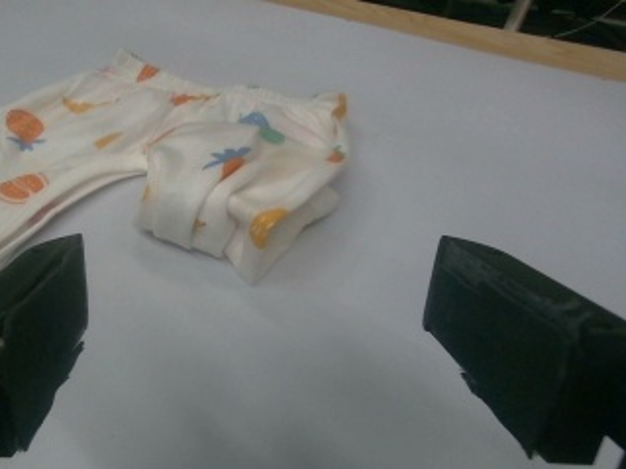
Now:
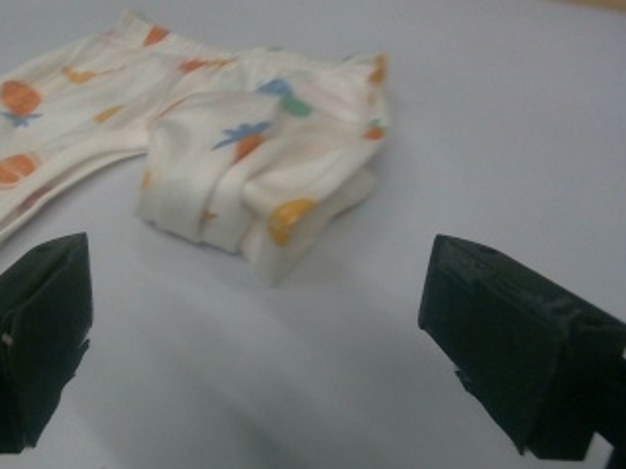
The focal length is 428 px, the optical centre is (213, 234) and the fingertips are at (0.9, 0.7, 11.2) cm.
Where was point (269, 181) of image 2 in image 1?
[250, 195]
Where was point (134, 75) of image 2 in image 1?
[129, 107]
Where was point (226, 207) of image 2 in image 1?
[214, 216]
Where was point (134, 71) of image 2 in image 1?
[129, 103]
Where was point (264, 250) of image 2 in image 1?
[246, 252]
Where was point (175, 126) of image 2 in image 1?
[170, 150]
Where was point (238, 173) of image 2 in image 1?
[224, 189]
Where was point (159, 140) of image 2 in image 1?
[157, 161]
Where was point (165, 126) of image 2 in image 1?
[161, 149]
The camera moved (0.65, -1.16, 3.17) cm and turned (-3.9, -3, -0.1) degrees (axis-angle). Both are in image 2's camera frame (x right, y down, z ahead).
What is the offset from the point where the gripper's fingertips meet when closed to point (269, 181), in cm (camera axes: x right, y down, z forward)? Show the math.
Match in image 1: (250, 195)
Lens distortion: small
Without the rotation = (250, 195) rotated by (3.9, 3, 0.1) degrees = (273, 165)
Parallax in y = 165 - 181 = -16 px
Pixels from centre = 165 - 234 = -69 px
Depth = (focal length * move down - pixels from centre * move ahead) / parallax = (428 * (-1.16) - (-69) * 3.17) / (-16) = (-496.48 - (-218.73)) / (-16) = -277.75 / (-16) = 17.4 cm
Right of the camera = (x - centre x) * depth / focal length = (269 - 213) * 17.4 / 428 = 2.3 cm
Down from the camera = (y - centre y) * depth / focal length = (181 - 234) * 17.4 / 428 = -2.2 cm
Offset = (right, down, depth) - fingertips = (2.3, -2.2, 17.4) - (0.9, 0.7, 11.2) = (1.4, -2.9, 6.2) cm
Is that point where the fingertips would close? no
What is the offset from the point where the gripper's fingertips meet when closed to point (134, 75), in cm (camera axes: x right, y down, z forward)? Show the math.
Match in image 1: (129, 107)
Lens distortion: small
Without the rotation = (129, 107) rotated by (3.9, 3, 0.1) degrees = (151, 76)
Parallax in x = 151 - 134 = 17 px
Pixels from centre = 151 - 213 = -62 px
Depth = (focal length * move right - pixels from centre * move ahead) / parallax = (428 * 0.65 - (-62) * 3.17) / 17 = (278.2 - (-196.54)) / 17 = 474.74 / 17 = 27.9 cm
Right of the camera = (x - centre x) * depth / focal length = (134 - 213) * 27.9 / 428 = -5.1 cm
Down from the camera = (y - centre y) * depth / focal length = (75 - 234) * 27.9 / 428 = -10.4 cm
Offset = (right, down, depth) - fingertips = (-5.1, -10.4, 27.9) - (0.9, 0.7, 11.2) = (-6.0, -11.1, 16.7) cm
Is that point where the fingertips would close? no
